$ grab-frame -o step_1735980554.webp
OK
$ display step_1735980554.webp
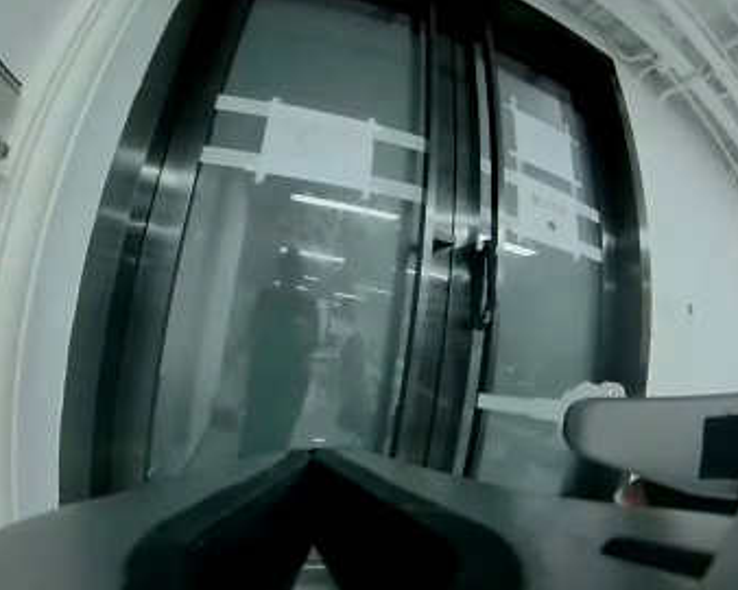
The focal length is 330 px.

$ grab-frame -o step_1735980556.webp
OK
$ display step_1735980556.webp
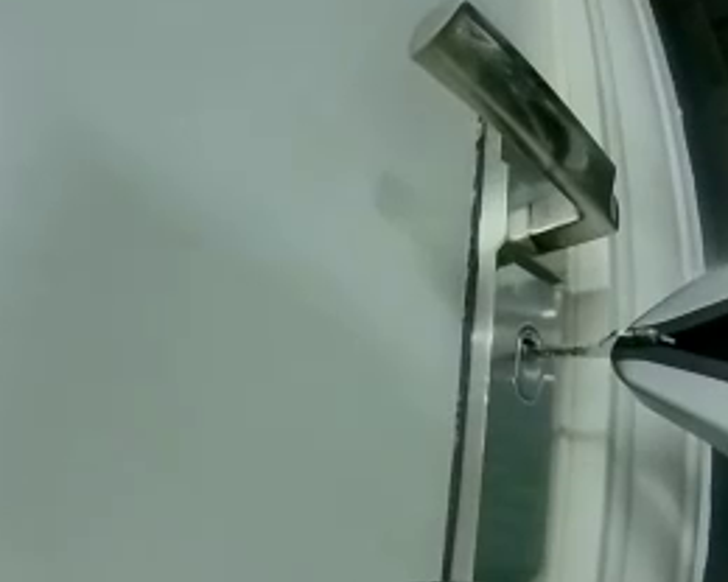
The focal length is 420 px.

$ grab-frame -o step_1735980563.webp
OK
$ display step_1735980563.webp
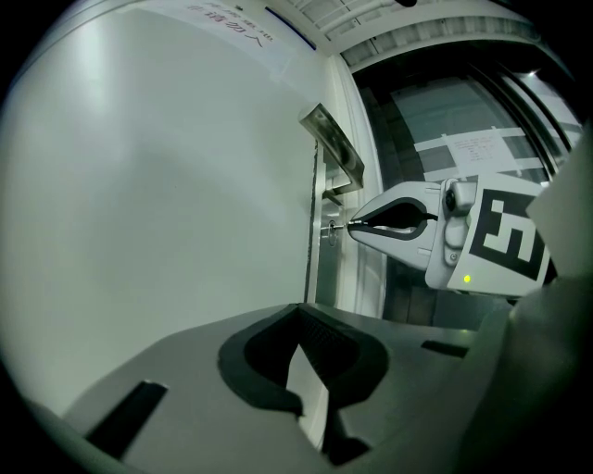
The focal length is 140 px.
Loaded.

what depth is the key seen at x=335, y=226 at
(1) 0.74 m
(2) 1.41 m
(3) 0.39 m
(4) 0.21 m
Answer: (4) 0.21 m
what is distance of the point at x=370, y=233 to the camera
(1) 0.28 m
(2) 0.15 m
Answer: (2) 0.15 m
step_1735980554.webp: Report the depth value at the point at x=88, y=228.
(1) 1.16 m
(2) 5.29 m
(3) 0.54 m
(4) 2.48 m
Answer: (3) 0.54 m
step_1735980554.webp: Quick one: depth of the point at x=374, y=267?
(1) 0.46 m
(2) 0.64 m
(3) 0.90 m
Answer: (3) 0.90 m
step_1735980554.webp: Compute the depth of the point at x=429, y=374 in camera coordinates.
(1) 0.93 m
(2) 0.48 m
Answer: (1) 0.93 m
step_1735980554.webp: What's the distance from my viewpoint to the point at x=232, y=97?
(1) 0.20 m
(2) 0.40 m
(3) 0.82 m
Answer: (3) 0.82 m
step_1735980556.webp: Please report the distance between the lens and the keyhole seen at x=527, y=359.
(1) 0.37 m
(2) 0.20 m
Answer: (2) 0.20 m
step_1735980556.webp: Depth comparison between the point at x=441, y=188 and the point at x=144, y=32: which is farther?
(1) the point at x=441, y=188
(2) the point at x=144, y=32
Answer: (1) the point at x=441, y=188
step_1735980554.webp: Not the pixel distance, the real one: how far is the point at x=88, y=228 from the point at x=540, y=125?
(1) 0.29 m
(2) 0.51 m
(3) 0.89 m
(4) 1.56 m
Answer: (4) 1.56 m
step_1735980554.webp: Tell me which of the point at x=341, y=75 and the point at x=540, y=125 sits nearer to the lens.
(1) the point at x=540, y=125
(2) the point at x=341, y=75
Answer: (2) the point at x=341, y=75
